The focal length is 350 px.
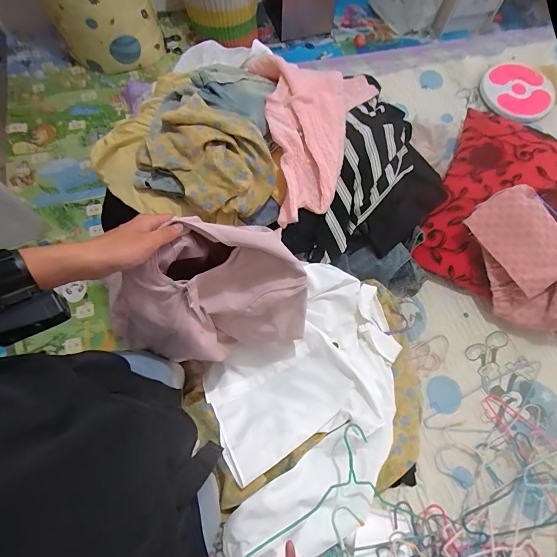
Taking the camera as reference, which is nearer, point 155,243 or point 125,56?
point 155,243

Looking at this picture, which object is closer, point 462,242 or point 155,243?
point 155,243

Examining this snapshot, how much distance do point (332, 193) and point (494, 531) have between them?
80.8cm

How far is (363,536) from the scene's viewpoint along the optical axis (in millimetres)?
705

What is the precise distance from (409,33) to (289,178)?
1687 millimetres

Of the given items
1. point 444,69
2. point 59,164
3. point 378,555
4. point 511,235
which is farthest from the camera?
point 59,164

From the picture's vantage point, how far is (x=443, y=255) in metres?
0.92

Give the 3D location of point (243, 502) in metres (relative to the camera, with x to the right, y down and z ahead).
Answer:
(-0.070, 0.450, 0.708)

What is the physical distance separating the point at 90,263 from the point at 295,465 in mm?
582

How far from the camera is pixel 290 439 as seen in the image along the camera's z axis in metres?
0.72

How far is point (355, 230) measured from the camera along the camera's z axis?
0.84 m

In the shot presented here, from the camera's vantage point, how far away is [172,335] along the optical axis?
55.5cm

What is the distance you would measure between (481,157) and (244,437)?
0.98m

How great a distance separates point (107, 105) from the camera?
1733mm

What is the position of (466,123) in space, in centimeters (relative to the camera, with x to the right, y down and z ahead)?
(60.5, -49.9, 109.8)

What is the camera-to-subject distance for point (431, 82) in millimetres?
1218

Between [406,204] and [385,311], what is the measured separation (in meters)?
0.28

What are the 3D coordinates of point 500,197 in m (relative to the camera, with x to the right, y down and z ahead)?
(0.550, -0.201, 0.843)

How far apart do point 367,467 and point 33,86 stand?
2155 mm

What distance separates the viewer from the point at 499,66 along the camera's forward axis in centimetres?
120.6

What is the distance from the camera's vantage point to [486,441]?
830mm

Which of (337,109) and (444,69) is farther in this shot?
(444,69)

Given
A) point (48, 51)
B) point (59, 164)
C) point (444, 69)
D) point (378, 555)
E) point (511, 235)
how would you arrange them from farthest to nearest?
1. point (48, 51)
2. point (59, 164)
3. point (444, 69)
4. point (511, 235)
5. point (378, 555)
